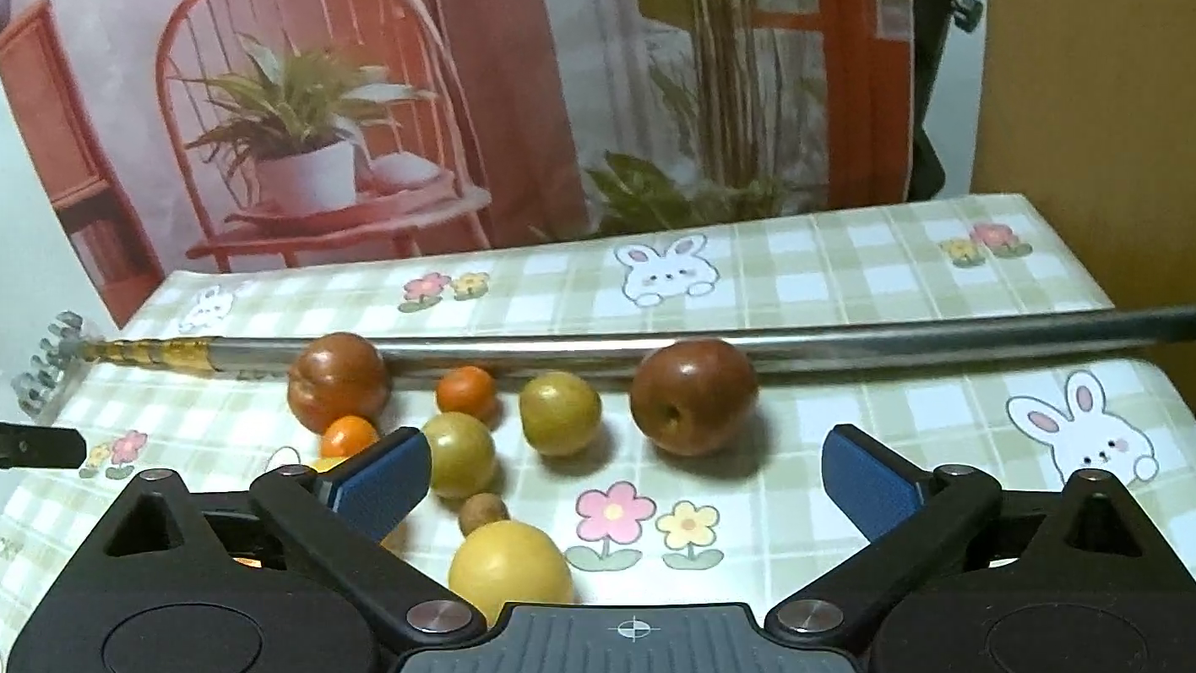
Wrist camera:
Give your best guess for how wide the dark red apple at (695, 392) is. (in inches)
Answer: 2.4 inches.
The dark red apple at (695, 392) or the large yellow citrus at (508, 560), which one's closer?
Answer: The large yellow citrus.
